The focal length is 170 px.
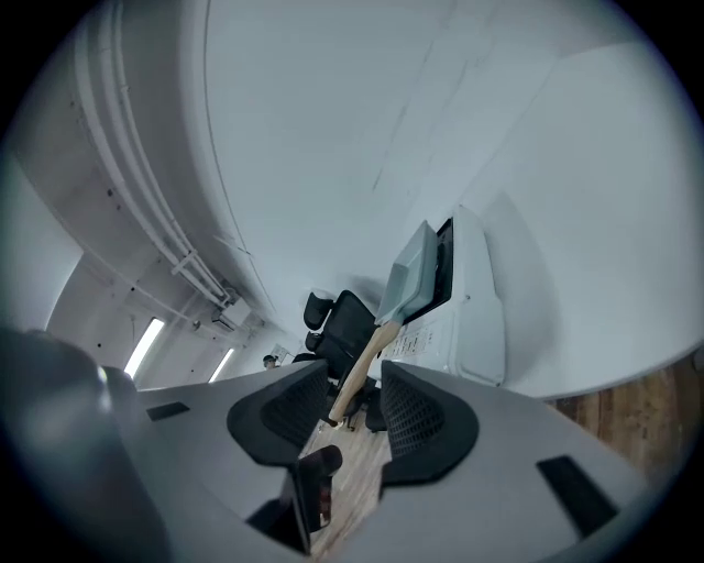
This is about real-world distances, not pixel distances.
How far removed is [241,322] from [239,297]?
0.63m

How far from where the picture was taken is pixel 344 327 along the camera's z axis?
49.85 inches

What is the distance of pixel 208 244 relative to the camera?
204.6 cm

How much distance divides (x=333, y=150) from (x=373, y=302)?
1073 millimetres

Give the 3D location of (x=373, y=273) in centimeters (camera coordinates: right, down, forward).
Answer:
(12.4, -3.5, 105.1)

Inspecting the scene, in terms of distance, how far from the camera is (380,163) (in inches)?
21.29

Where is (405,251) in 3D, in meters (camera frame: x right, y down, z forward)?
(0.136, -0.073, 0.426)

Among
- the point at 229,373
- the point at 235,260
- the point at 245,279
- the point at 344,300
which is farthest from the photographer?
the point at 229,373

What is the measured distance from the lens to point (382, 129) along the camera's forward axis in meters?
0.44

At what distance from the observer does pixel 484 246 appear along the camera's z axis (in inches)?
9.95

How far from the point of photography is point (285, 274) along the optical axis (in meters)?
1.63

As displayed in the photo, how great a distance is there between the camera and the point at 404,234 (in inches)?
29.27

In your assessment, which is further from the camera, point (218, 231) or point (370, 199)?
point (218, 231)

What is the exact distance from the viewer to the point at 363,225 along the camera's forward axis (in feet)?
2.63

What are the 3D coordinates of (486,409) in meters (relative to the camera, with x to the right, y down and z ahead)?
(0.052, 0.051, 0.044)

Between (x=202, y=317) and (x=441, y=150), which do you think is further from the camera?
(x=202, y=317)

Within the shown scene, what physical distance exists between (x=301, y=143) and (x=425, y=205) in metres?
0.58

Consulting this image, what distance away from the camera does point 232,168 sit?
2.682 ft

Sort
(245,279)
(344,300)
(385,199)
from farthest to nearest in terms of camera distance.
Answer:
(245,279) > (344,300) > (385,199)

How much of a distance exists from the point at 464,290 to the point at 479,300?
0.03m

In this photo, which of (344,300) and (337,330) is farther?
(337,330)

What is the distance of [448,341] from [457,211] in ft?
0.91

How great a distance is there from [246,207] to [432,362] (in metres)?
1.41
